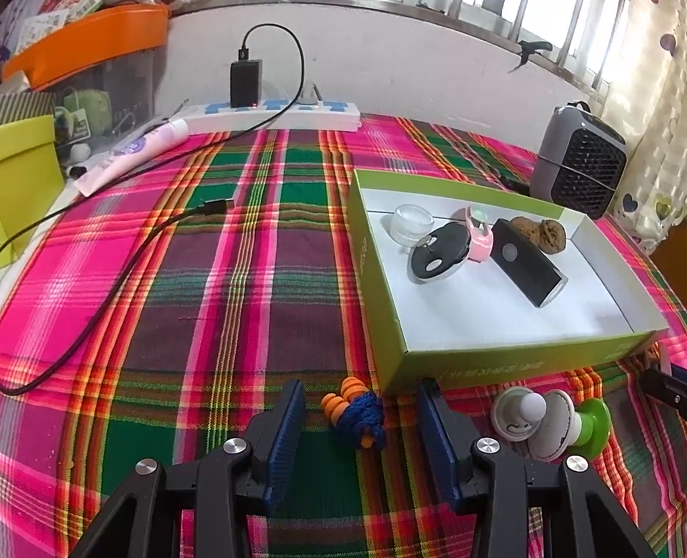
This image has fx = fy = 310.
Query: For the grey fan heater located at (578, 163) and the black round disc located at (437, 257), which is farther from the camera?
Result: grey fan heater
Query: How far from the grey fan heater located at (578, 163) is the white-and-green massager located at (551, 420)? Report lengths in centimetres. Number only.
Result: 28.5
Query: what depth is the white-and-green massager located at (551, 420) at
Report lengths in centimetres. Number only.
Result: 10.0
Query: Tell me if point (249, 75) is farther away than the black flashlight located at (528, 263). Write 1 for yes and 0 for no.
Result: 1
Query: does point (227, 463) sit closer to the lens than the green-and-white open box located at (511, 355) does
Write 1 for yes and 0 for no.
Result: 1
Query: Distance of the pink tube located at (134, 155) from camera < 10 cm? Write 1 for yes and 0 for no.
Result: 0
